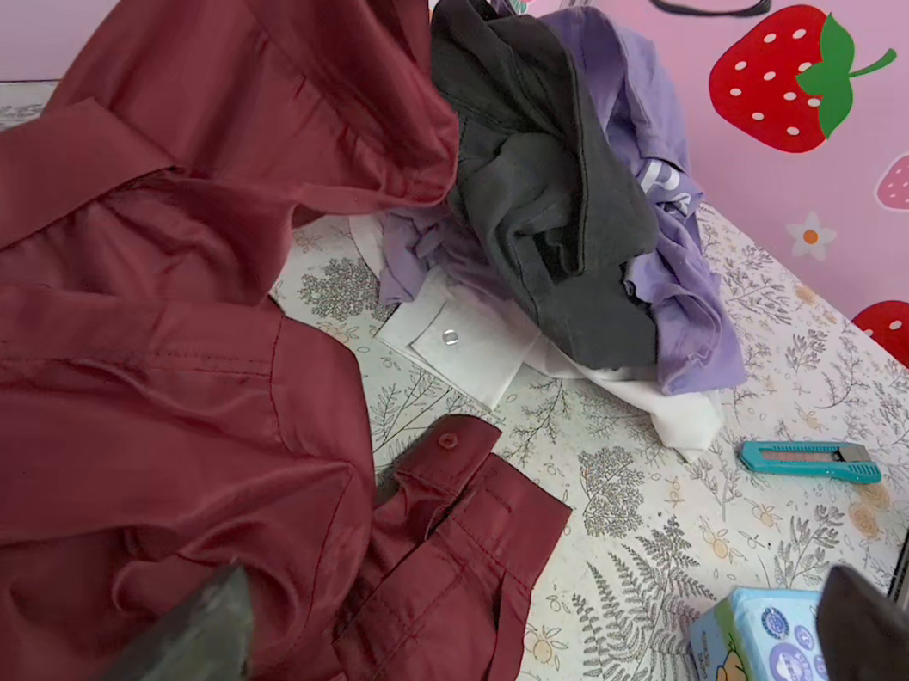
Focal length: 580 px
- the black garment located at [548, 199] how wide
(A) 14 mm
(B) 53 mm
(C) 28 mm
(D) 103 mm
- D
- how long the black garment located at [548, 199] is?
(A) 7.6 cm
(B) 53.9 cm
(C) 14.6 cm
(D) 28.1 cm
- D
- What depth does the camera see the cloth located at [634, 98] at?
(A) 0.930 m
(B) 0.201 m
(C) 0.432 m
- C
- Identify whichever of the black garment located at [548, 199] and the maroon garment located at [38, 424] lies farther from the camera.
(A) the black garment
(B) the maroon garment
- A
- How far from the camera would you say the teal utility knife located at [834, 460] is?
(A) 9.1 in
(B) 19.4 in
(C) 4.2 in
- B
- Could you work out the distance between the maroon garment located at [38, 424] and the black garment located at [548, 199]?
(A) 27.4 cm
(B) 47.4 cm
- A
